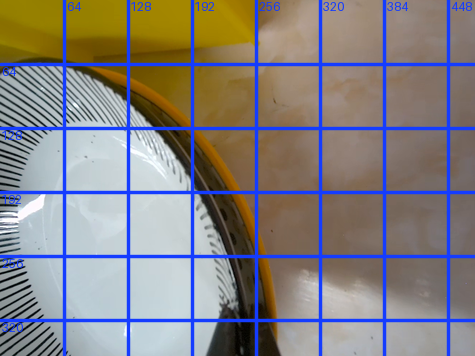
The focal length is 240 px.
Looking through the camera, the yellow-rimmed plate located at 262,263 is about 88 millimeters away.
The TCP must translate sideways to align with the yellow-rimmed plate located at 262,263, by 8 millimeters to the right.
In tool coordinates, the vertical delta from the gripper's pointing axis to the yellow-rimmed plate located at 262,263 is 23 millimeters up.
